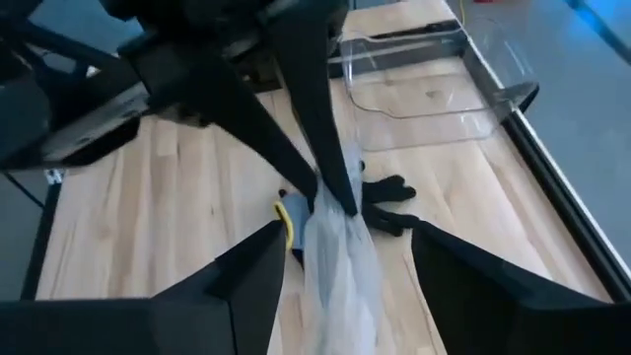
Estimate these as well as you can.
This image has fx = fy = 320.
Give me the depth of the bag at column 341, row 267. ~121 millimeters
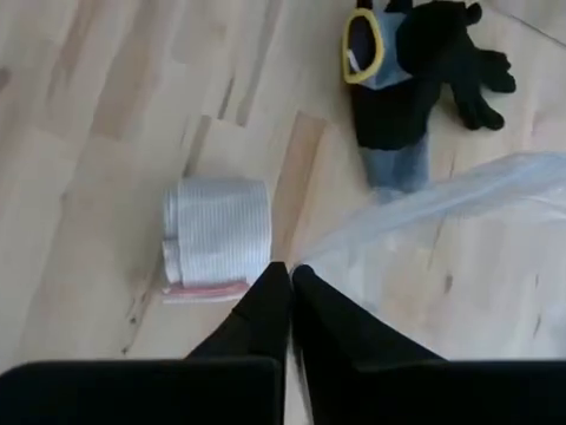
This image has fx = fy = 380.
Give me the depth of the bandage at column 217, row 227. ~307 millimeters
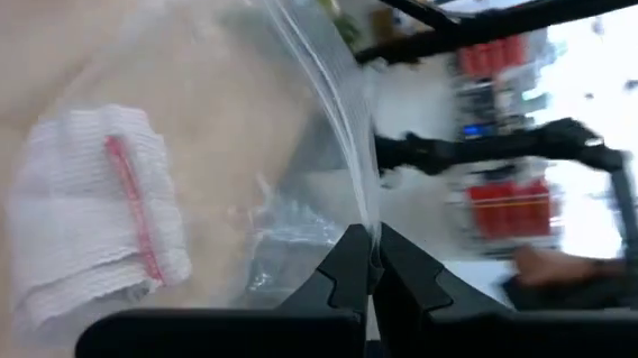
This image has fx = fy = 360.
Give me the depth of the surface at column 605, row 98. ~3847 millimeters
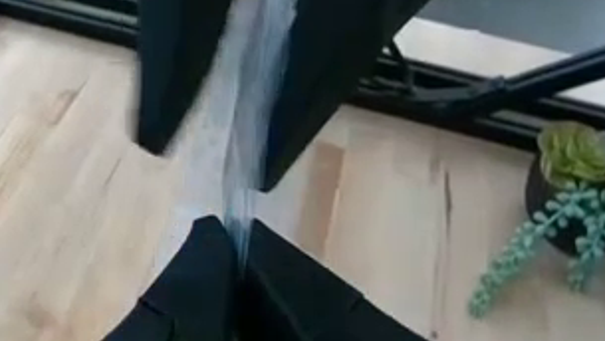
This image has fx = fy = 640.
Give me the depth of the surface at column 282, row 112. ~98 millimeters
